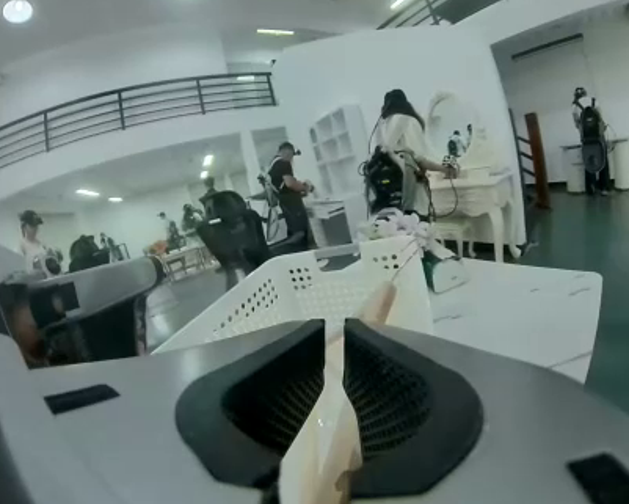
Let me know the depth of the point at [218, 164]. Report lengths in feet. Round it. Format: JSON
Answer:
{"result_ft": 14}
Looking at this photo, is the container at pixel [276, 288] farther from the camera than the point at [319, 73]? Format: JSON
Answer:
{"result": false}
In this picture, how far from the camera is the point at [541, 225] in feet? Round it. Format: JSON
Answer:
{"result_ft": 7}
Could you tell me how far apart the container at pixel [276, 288] and the point at [541, 225] really are in feet? Round it. Format: JSON
Answer:
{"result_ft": 10}
